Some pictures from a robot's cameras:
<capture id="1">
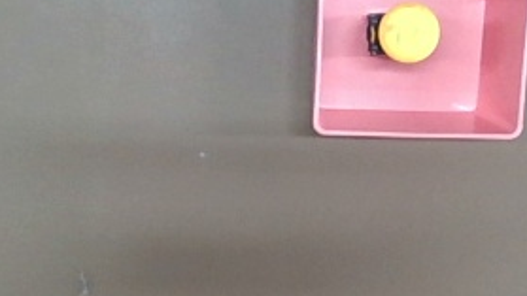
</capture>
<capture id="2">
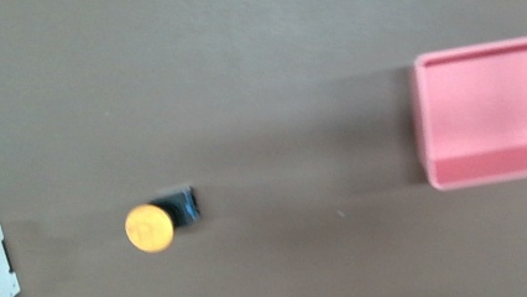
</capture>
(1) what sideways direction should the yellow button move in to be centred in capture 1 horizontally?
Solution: Left.
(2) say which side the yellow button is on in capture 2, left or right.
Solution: Left.
